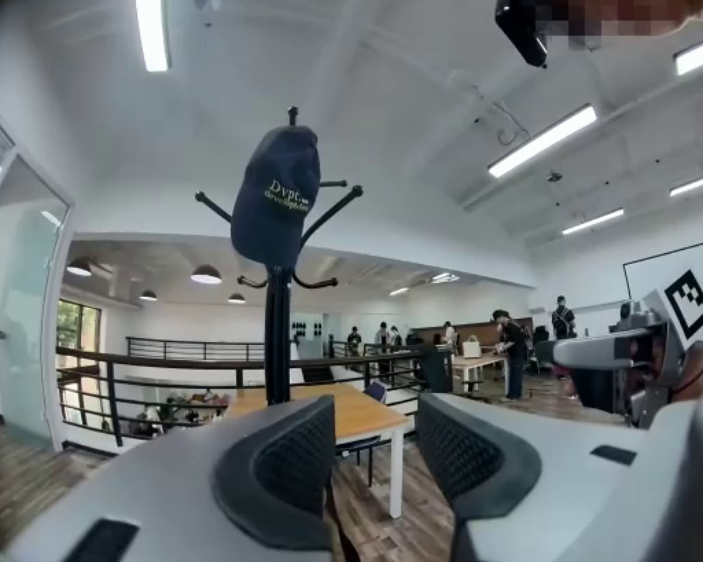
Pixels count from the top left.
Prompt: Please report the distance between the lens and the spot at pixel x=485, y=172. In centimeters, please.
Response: Roughly 271.3 cm

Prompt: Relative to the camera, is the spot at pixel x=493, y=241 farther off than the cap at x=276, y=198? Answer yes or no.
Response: Yes

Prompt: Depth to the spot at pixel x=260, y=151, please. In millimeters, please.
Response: Roughly 284 mm

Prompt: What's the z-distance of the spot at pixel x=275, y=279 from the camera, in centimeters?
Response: Roughly 40.9 cm

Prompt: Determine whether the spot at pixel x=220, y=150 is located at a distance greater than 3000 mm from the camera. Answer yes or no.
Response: No

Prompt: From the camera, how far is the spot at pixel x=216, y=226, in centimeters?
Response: Roughly 186.1 cm

